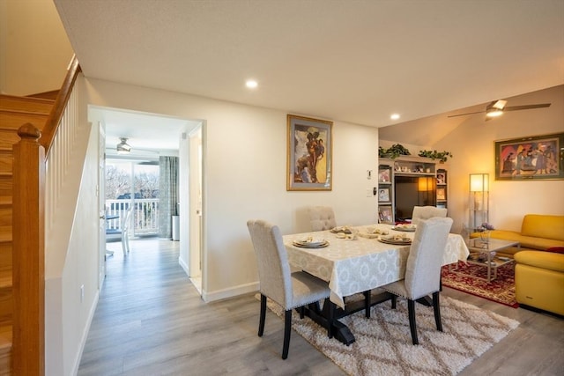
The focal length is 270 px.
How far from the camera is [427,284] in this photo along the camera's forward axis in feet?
7.51

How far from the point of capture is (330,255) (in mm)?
2047

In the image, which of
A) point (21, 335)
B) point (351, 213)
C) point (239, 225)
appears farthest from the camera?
point (351, 213)

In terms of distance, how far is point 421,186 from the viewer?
5648 mm

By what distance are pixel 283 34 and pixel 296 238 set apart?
177cm

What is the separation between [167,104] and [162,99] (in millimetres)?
66

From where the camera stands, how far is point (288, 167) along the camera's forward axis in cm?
372

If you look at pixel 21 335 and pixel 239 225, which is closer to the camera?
pixel 21 335

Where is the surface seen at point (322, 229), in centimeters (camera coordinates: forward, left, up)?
(341, -52, -53)

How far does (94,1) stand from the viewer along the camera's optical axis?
1.51 m

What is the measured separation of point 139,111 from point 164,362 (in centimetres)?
231

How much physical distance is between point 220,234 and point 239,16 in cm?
229

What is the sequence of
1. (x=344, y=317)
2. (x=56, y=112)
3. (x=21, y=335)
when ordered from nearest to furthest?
(x=21, y=335) → (x=56, y=112) → (x=344, y=317)

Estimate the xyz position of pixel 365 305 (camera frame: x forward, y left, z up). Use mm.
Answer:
(2510, -783, -1110)

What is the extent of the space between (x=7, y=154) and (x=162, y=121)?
80.0 inches

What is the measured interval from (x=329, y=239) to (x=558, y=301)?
2267 millimetres

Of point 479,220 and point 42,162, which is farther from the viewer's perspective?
point 479,220

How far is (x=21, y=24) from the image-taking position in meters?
3.27

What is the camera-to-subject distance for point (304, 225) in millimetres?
3873

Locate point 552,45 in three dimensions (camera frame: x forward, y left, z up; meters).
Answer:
(2.02, -2.05, 1.08)

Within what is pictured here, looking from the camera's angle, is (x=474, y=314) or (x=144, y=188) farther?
(x=144, y=188)

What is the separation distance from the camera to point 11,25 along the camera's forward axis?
10.6 ft

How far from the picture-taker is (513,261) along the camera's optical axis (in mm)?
4254
